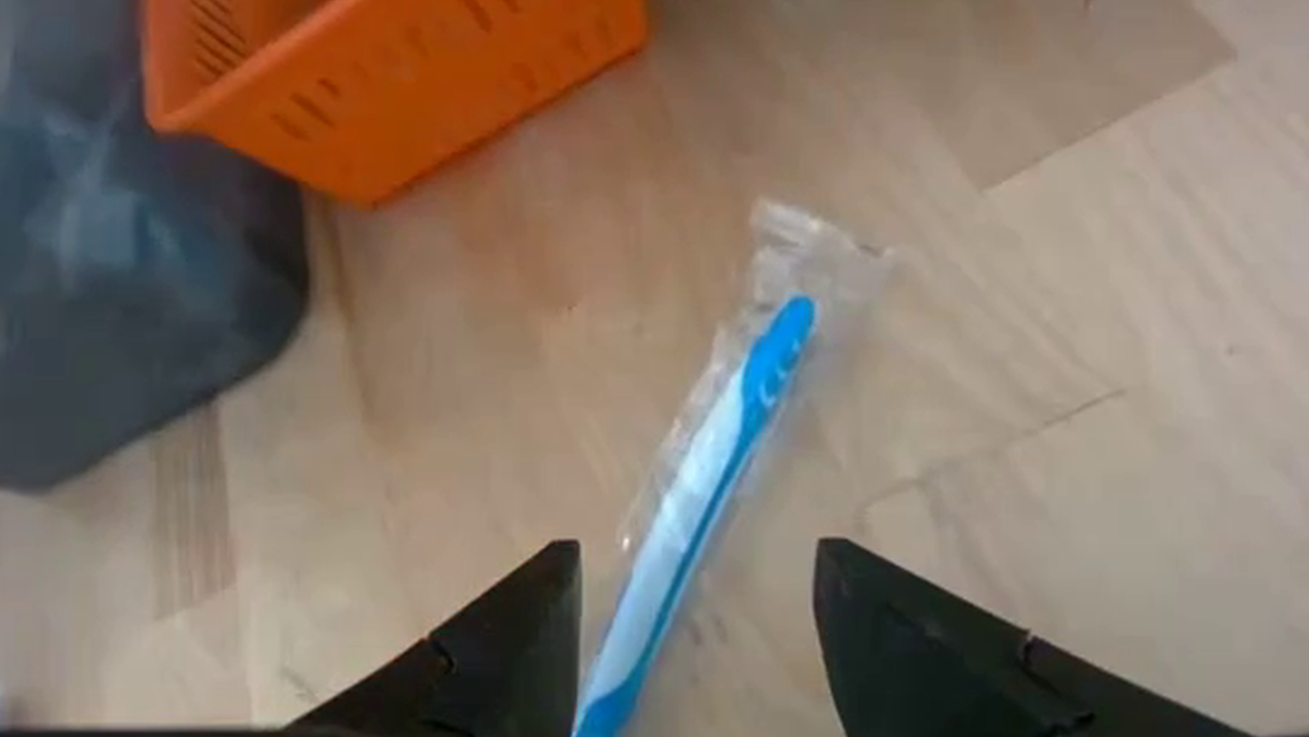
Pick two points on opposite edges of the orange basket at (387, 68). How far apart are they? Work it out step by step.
Actual span ≈ 8.9 cm
Edge pixels: (146, 101), (554, 101)
Span in the image = 554 − 146 = 408 px
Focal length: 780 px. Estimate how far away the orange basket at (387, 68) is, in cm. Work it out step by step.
Depth = focal length × actual span / span in the image = 780 × 8.9 / 408 = 17.0 cm
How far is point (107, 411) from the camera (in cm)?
19.9
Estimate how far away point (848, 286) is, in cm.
15.2
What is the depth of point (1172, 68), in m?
0.141
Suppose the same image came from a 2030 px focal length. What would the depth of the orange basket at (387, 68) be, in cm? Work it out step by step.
Depth = focal length × actual span / span in the image = 2030 × 8.9 / 408 = 44.3 cm
